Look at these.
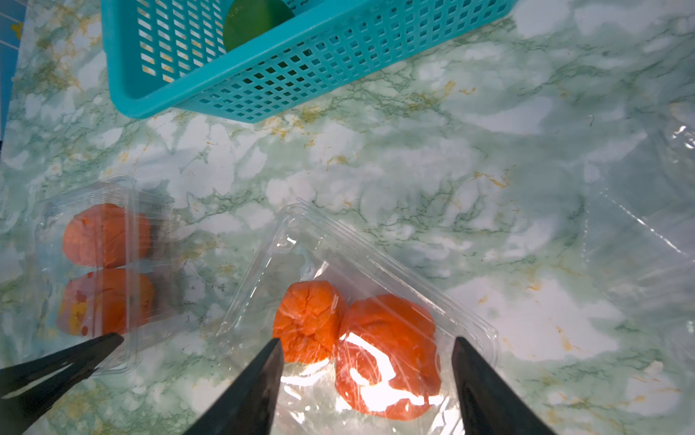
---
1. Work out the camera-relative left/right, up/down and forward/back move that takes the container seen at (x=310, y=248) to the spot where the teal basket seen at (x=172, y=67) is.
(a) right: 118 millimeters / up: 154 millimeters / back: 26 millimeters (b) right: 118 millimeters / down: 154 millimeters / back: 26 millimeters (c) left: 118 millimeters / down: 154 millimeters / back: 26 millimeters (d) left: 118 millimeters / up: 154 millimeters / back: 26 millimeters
d
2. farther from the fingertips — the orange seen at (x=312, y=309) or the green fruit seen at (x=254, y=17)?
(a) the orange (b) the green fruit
b
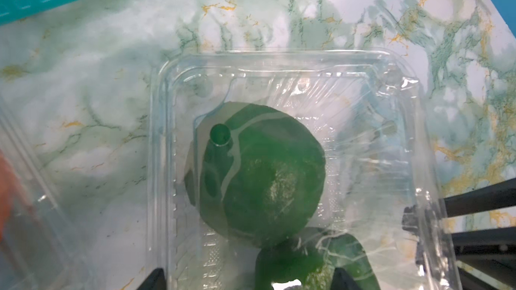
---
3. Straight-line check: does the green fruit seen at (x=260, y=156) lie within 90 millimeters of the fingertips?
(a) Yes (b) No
a
